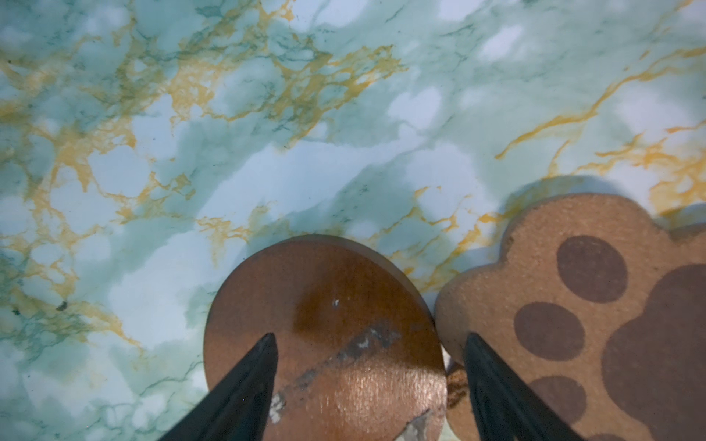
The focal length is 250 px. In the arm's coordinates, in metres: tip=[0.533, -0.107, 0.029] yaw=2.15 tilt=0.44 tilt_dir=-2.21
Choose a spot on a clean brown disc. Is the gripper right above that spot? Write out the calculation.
Clean brown disc: pixel (317, 290)
Going straight down, the gripper lands at: (367, 335)
Offset right in the picture ≈ -0.021 m
Offset up in the picture ≈ 0.017 m
Picture right, in the arm's axes = (cos(yaw), sin(yaw)) = (cos(2.15), sin(2.15)) = (-0.547, 0.837)
Picture up, in the arm's axes = (-sin(yaw), cos(yaw)) = (-0.837, -0.547)
Move = offset right * picture right + offset up * picture up = -0.021 * (-0.547, 0.837) + 0.017 * (-0.837, -0.547) = (-0.003, -0.027) m
Target = tip + move = (0.533, -0.107) + (-0.003, -0.027) = (0.530, -0.134) m
Distance to move = sqrt((-0.003)^2 + (-0.027)^2) = 0.027 m
Lined up (within 0.02 m)? 0.027 >= 0.02, so no
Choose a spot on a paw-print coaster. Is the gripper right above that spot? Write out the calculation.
Paw-print coaster: pixel (587, 307)
Going straight down, the gripper lands at: (367, 335)
Offset right in the picture ≈ 0.081 m
Offset up in the picture ≈ 0.015 m
Picture right, in the arm's axes = (cos(yaw), sin(yaw)) = (cos(2.15), sin(2.15)) = (-0.547, 0.837)
Picture up, in the arm's axes = (-sin(yaw), cos(yaw)) = (-0.837, -0.547)
Move = offset right * picture right + offset up * picture up = 0.081 * (-0.547, 0.837) + 0.015 * (-0.837, -0.547) = (-0.057, 0.060) m
Target = tip + move = (0.533, -0.107) + (-0.057, 0.060) = (0.476, -0.047) m
Distance to move = sqrt((-0.057)^2 + 0.060^2) = 0.083 m
Lined up (within 0.02 m)? 0.083 >= 0.02, so no
